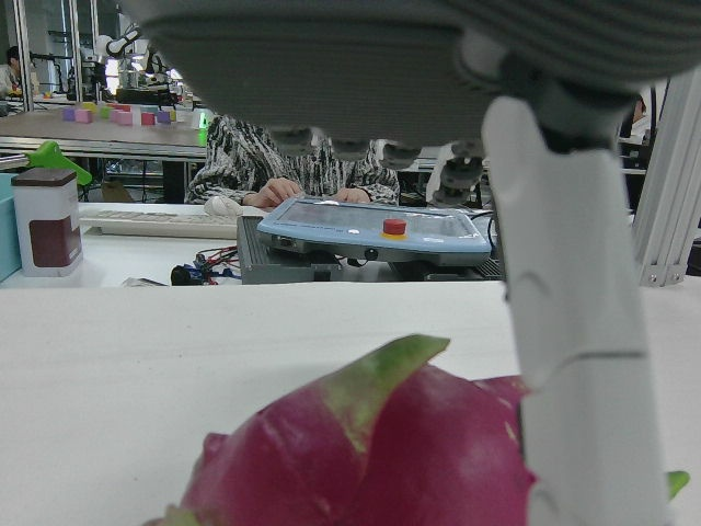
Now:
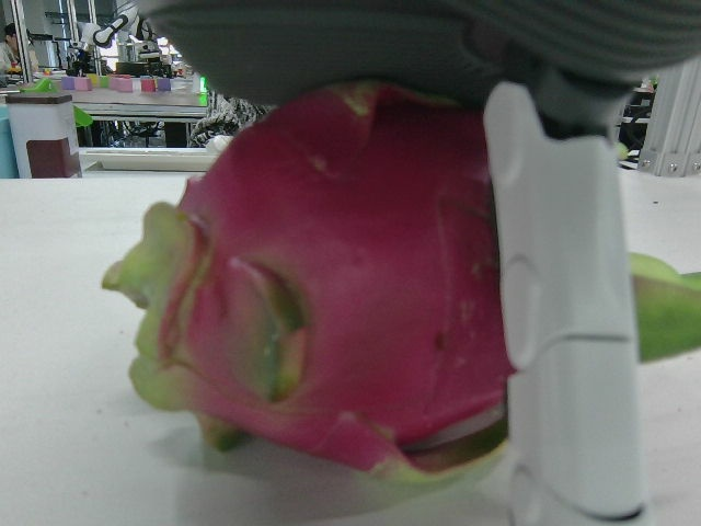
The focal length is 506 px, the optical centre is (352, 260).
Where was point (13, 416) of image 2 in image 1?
out of view
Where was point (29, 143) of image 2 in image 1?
[31, 222]
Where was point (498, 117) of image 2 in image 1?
out of view
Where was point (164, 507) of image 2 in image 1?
out of view
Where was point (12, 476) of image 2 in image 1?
out of view
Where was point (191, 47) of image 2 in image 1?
on the gripper
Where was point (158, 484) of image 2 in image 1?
out of view
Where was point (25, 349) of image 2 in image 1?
out of view
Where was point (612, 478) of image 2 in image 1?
out of view
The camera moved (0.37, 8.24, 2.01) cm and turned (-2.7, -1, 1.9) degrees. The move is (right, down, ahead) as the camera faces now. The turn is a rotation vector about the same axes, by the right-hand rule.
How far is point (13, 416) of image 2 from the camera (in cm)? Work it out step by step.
In image 1: out of view, so can't triangulate
Estimated depth ≈ 15.1 cm
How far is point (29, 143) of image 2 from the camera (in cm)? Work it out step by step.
In image 1: (31, 222)
Lens distortion: small
With the camera's turn undone = (31, 222) rotated by (2.7, 1, -1.9) degrees = (40, 209)
Parallax in y = 209 − 143 = 66 px
Pixels from centre = 209 − 260 = -51 px
Depth = (focal length × move down − pixels from centre × move ahead) / parallax = (506 × 8.24 − (-51) × 2.01) / 66 = (4169.44 − (-102.51)) / 66 = 4271.95 / 66 = 64.7 cm
